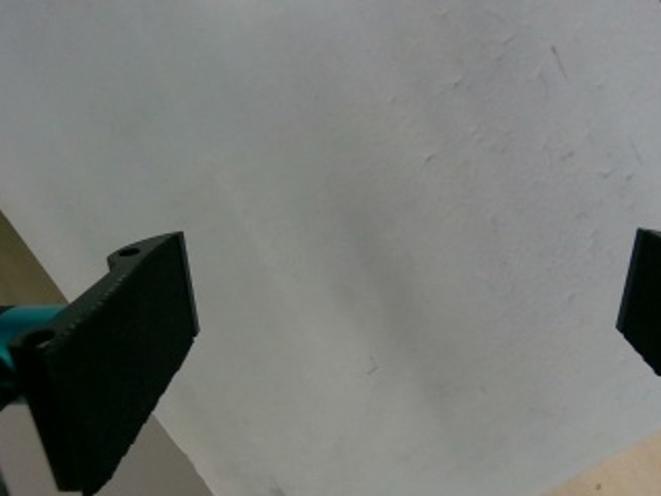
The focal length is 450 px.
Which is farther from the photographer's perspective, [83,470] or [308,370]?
[308,370]

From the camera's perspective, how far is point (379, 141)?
0.19 meters

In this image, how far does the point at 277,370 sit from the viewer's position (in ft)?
0.68

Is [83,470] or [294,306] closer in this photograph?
[83,470]

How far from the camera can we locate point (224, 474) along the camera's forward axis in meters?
0.21

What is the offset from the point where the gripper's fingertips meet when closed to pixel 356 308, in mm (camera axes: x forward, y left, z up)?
(89, 5, -21)

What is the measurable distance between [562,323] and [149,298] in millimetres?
181

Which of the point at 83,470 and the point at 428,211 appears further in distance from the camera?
the point at 428,211

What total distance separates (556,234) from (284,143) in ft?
0.41

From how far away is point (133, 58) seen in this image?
189 mm

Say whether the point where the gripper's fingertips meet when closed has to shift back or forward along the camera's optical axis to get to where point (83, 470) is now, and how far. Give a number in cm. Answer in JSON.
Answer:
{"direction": "back", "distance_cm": 4.5}

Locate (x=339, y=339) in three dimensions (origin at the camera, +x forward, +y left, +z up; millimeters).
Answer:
(203, -5, -41)

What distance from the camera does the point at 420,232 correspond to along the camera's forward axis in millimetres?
194

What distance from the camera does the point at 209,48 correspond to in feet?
0.61

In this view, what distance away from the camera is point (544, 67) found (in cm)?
18.2

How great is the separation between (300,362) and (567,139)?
0.15 m

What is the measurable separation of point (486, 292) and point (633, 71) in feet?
0.37

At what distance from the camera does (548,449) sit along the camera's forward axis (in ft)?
0.68

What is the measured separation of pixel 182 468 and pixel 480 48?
0.23m

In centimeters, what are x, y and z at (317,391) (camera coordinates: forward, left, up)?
(20.7, 0.6, -6.6)

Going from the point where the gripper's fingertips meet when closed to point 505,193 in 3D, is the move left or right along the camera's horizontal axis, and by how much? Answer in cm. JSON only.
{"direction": "right", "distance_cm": 5.9}

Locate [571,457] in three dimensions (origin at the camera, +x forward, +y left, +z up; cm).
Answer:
(20.8, -11.6, -10.1)

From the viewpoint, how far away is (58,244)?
202 millimetres

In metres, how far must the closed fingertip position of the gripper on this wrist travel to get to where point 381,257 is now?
0.09
